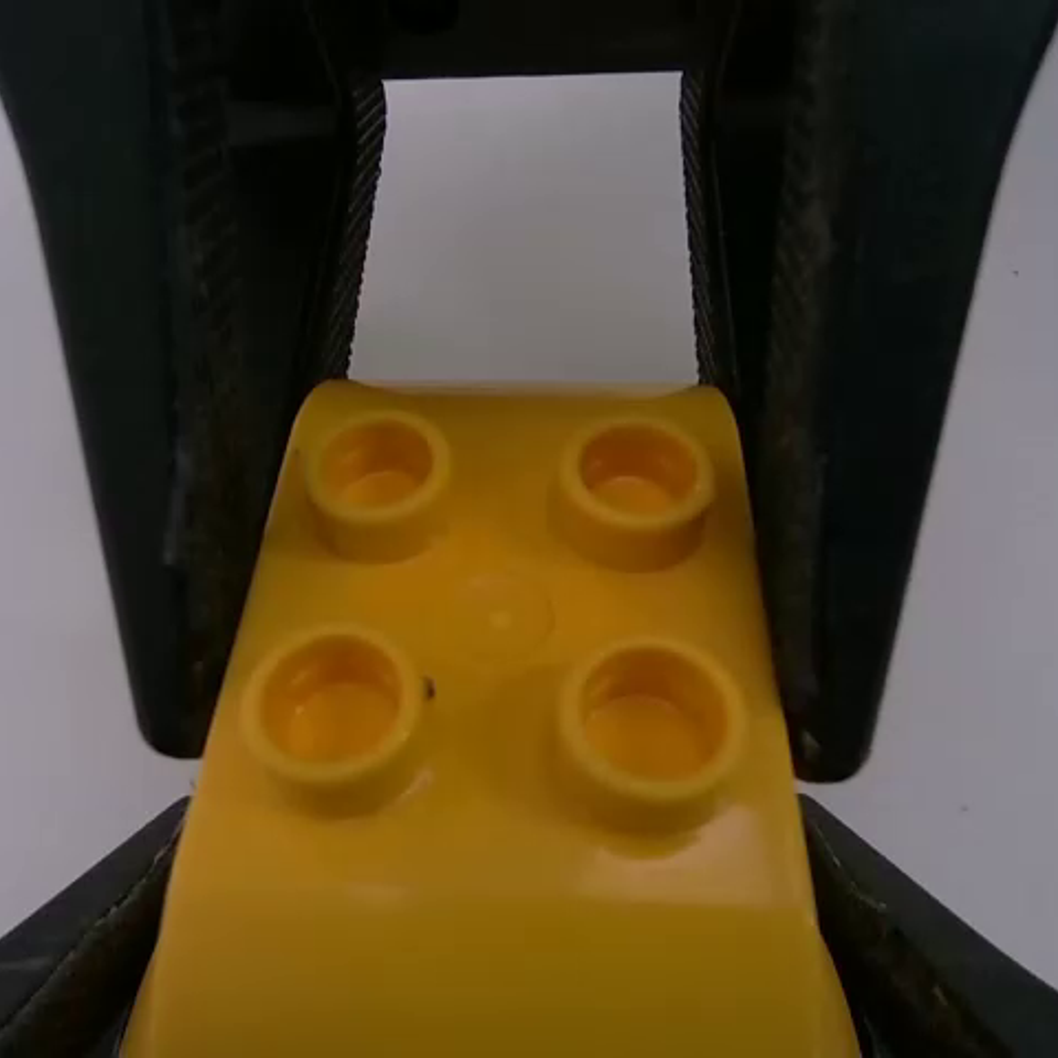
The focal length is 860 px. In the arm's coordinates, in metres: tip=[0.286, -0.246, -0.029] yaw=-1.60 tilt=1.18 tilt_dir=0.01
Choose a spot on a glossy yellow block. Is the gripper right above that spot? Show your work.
Glossy yellow block: at (488, 847)
Where the gripper would land: (477, 849)
Offset right in the image ≈ 0.004 m
Offset up in the image ≈ -0.016 m
Image right, in the arm's axes = (cos(yaw), sin(yaw)) = (cos(-1.60), sin(-1.60)) = (-0.029, -1.000)
Image up, in the arm's axes = (-sin(yaw), cos(yaw)) = (1.000, -0.029)
Move = offset right × image right + offset up × image up = 0.004 × (-0.029, -1.000) + (-0.016) × (1.000, -0.029) = (-0.016, -0.004) m
Goal = tip + move = (0.286, -0.246) + (-0.016, -0.004) = (0.270, -0.250) m
Length of the move = √((-0.016)² + (-0.004)²) = 0.016 m
Lined up (within 0.02 m)? 0.016 < 0.02, so yes
